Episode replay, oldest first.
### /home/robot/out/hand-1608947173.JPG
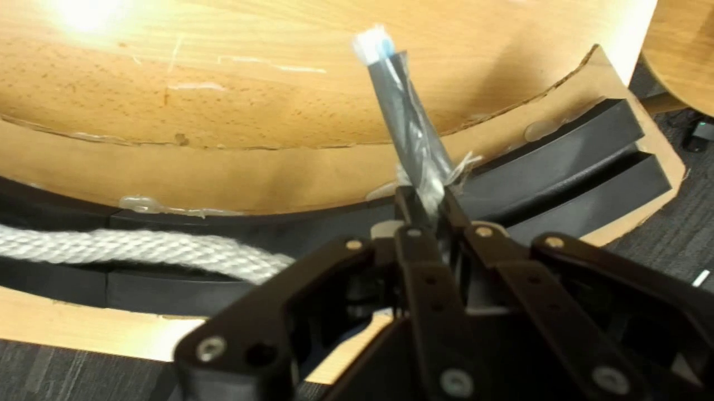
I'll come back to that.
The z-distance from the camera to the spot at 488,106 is 30.4 centimeters.
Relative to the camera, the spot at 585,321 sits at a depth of 8.0 centimeters.
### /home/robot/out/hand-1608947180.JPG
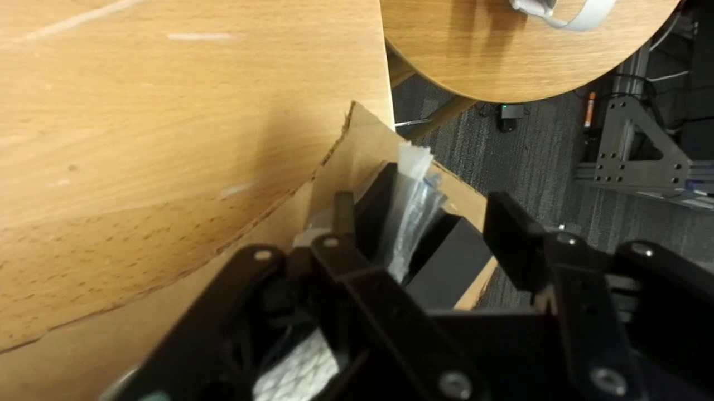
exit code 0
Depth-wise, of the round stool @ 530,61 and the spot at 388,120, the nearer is the spot at 388,120.
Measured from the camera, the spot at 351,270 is 10.4 centimeters away.
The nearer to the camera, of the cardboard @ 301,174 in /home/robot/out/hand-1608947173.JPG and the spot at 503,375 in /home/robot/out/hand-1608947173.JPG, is the spot at 503,375 in /home/robot/out/hand-1608947173.JPG.
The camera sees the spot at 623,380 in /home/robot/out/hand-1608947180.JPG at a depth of 6.8 centimeters.
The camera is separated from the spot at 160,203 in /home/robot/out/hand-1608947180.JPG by 21.4 centimeters.
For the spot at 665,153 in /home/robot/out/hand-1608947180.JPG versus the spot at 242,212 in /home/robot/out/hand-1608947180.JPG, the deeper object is the spot at 665,153 in /home/robot/out/hand-1608947180.JPG.
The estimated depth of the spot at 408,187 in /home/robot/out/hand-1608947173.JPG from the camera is 16.5 centimeters.
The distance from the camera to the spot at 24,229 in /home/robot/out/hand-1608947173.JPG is 24.9 centimeters.
